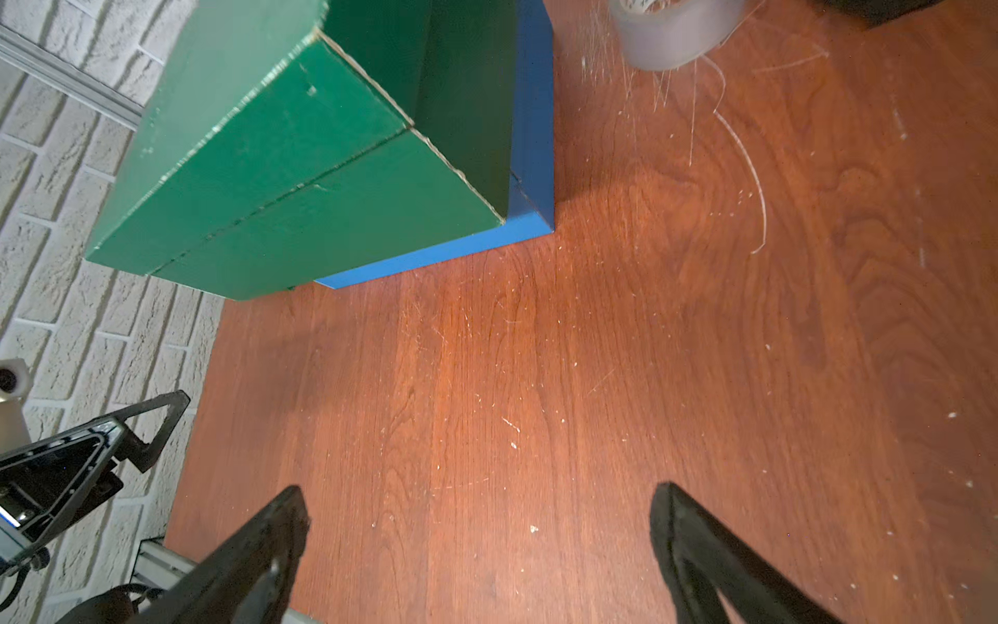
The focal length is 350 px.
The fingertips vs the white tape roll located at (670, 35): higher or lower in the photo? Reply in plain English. The fingertips are lower in the photo.
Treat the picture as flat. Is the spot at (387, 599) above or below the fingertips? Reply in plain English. In the picture, the spot at (387, 599) is below the fingertips.
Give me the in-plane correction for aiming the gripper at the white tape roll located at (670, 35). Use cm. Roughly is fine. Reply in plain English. The gripper is lined up with the white tape roll located at (670, 35) once it moves 14 cm right and 14 cm up.
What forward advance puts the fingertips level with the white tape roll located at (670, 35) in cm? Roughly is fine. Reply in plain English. To be level with the white tape roll located at (670, 35), the gripper must still advance 28 cm.
